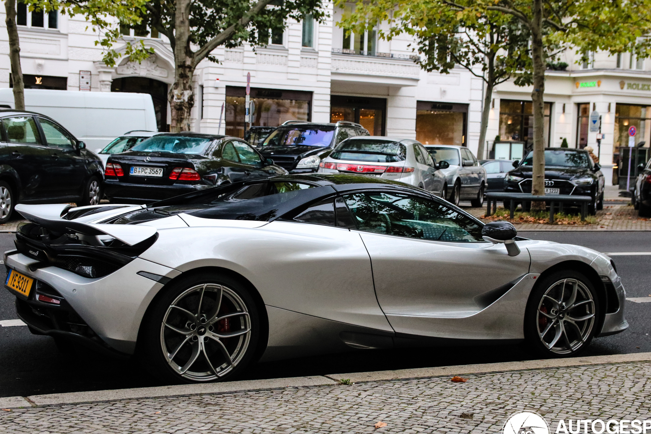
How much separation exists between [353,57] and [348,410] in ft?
108

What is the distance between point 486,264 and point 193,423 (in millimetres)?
2519

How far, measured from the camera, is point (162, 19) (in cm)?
2733

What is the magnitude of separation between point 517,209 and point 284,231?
1606 cm

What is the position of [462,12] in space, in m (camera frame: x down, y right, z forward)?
(-4.45, 2.97, 17.25)

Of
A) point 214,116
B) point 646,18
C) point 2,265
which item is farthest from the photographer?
point 214,116

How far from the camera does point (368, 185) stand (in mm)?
5362

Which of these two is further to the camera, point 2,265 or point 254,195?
point 2,265

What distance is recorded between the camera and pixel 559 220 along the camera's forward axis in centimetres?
1697

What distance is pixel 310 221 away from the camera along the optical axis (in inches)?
197

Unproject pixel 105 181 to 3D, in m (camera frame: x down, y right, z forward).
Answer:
(-0.58, -3.62, 13.05)

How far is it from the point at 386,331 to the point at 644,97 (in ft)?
141

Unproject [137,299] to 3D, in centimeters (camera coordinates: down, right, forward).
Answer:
(45, -102, 429)

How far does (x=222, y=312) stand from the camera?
458 centimetres

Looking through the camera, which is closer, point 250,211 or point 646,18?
point 250,211

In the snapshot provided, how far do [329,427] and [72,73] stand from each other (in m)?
28.7

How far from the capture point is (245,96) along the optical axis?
34.0 metres

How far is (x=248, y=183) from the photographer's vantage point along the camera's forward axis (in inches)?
220

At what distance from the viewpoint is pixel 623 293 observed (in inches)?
236

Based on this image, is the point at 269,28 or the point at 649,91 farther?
the point at 649,91

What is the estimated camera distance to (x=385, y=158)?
15.3 m

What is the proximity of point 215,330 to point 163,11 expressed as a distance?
21.1 m

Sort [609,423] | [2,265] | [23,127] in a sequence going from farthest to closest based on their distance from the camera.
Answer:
[23,127] → [2,265] → [609,423]
